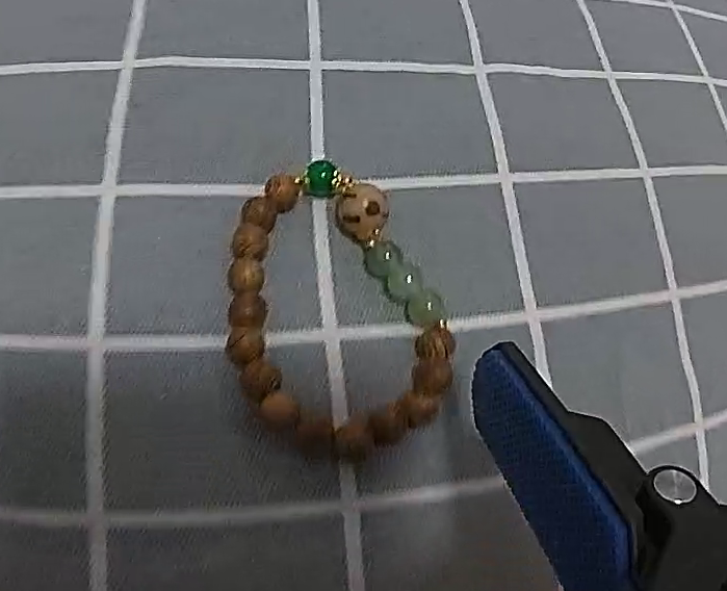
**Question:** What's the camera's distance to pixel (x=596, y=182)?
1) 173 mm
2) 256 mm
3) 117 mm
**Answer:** 1

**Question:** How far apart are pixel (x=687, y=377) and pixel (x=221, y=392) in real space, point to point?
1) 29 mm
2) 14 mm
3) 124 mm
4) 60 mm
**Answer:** 3

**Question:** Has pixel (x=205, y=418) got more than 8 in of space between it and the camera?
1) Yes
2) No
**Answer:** 2

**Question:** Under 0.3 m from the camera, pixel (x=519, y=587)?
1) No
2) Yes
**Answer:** 2

